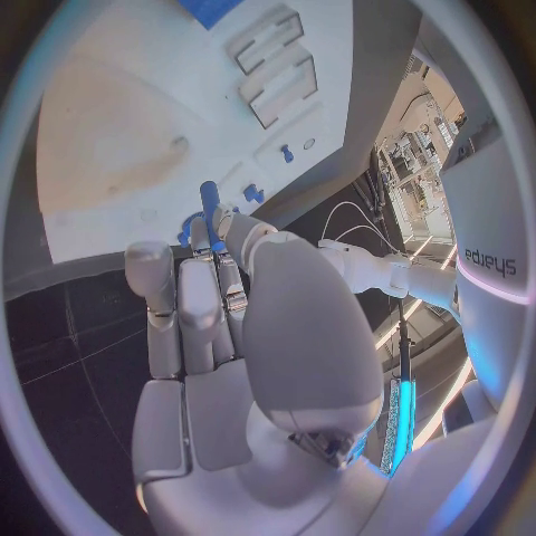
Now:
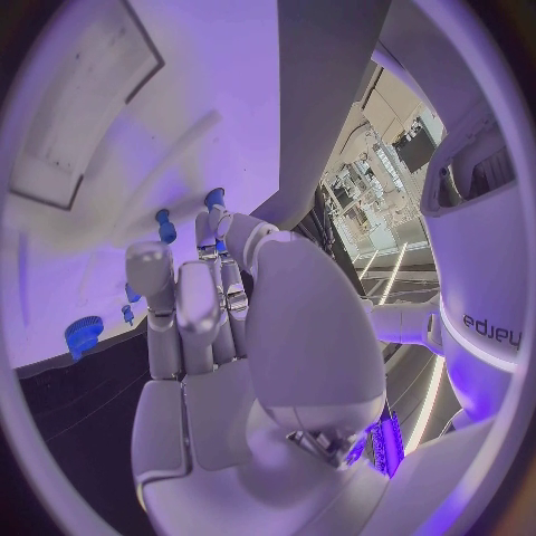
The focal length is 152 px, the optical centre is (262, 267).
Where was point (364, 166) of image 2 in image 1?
[426, 139]
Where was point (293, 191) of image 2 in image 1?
[351, 149]
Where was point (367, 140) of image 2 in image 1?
[429, 111]
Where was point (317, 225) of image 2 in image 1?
[371, 186]
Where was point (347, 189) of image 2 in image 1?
[407, 160]
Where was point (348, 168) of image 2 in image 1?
[409, 137]
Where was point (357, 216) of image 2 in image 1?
[415, 191]
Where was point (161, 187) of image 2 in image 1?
[288, 132]
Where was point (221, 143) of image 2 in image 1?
[317, 116]
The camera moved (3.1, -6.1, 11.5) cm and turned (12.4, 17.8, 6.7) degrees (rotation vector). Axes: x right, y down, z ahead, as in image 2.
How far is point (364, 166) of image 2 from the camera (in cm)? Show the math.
Match in image 1: (426, 139)
Lens distortion: too large to triangulate
Depth ≈ 242.2 cm
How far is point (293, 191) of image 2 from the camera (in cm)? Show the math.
Match in image 1: (351, 149)
Lens distortion: too large to triangulate
Depth ≈ 28.8 cm
